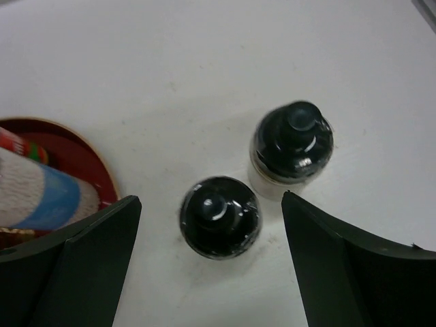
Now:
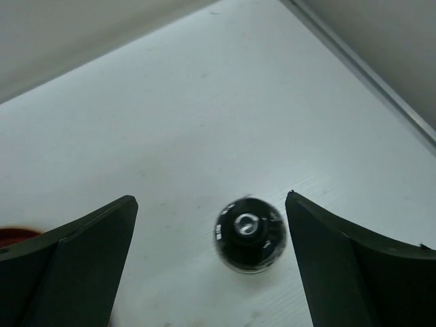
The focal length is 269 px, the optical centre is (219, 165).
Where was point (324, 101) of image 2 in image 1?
[376, 37]
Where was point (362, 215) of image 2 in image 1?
[396, 161]
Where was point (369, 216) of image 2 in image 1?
[403, 163]
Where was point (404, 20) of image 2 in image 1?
out of view
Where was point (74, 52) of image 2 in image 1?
out of view
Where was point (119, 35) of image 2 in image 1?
out of view
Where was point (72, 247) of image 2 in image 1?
on the gripper
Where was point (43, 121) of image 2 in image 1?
[65, 20]
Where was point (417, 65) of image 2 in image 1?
out of view
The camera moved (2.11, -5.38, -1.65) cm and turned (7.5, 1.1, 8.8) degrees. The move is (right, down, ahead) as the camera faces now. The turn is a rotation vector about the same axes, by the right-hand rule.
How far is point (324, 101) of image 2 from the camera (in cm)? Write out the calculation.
In image 1: (376, 37)
Lens distortion: small
With the camera's turn undone = (376, 37) rotated by (-7.5, -1.1, -8.8) degrees = (343, 59)
Disparity in y = 59 − 101 = -42 px
Pixels from centre = 59 − 165 = -106 px
Depth = (focal length × move down − pixels from centre × move ahead) / disparity = (269 × (-5.38) − (-106) × (-1.65)) / (-42) = (-1447.22 − 174.9) / (-42) = -1622.12 / (-42) = 38.6 cm
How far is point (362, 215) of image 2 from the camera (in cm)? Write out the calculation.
In image 1: (396, 161)
Lens distortion: small
With the camera's turn undone = (396, 161) rotated by (-7.5, -1.1, -8.8) degrees = (389, 170)
Disparity in y = 170 − 215 = -45 px
Pixels from centre = 170 − 165 = 5 px
Depth = (focal length × move down − pixels from centre × move ahead) / disparity = (269 × (-5.38) − 5 × (-1.65)) / (-45) = (-1447.22 − (-8.25)) / (-45) = -1438.97 / (-45) = 32.0 cm
